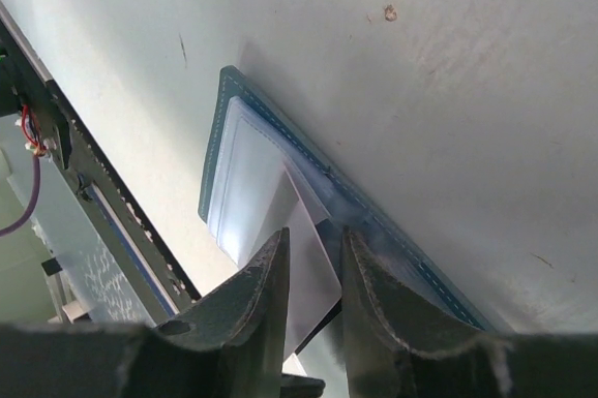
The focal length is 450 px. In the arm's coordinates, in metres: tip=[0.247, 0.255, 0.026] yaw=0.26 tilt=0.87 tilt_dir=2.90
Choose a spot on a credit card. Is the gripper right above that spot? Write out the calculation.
Credit card: at (303, 214)
Where the gripper would land: (318, 236)
Gap right in the picture ≈ -0.009 m
Gap up in the picture ≈ 0.005 m
Picture right, in the arm's axes = (cos(yaw), sin(yaw)) = (cos(0.26), sin(0.26)) = (0.966, 0.257)
Picture up, in the arm's axes = (-sin(yaw), cos(yaw)) = (-0.257, 0.966)
Move = gap right × picture right + gap up × picture up = -0.009 × (0.966, 0.257) + 0.005 × (-0.257, 0.966) = (-0.010, 0.003) m
Goal = tip + move = (0.247, 0.255) + (-0.010, 0.003) = (0.237, 0.258) m
Distance to move = √((-0.010)² + 0.003²) = 0.010 m
Lined up (within 0.02 m)? 0.010 < 0.02, so yes
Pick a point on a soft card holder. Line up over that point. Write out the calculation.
Soft card holder: at (240, 161)
Where the gripper would land: (318, 236)
Gap right in the picture ≈ -0.051 m
Gap up in the picture ≈ 0.008 m
Picture right, in the arm's axes = (cos(yaw), sin(yaw)) = (cos(0.26), sin(0.26)) = (0.966, 0.257)
Picture up, in the arm's axes = (-sin(yaw), cos(yaw)) = (-0.257, 0.966)
Move = gap right × picture right + gap up × picture up = -0.051 × (0.966, 0.257) + 0.008 × (-0.257, 0.966) = (-0.051, -0.005) m
Goal = tip + move = (0.247, 0.255) + (-0.051, -0.005) = (0.196, 0.250) m
Distance to move = √((-0.051)² + (-0.005)²) = 0.051 m
Lined up to begin with (within 0.02 m)? 0.051 ≥ 0.02, so no
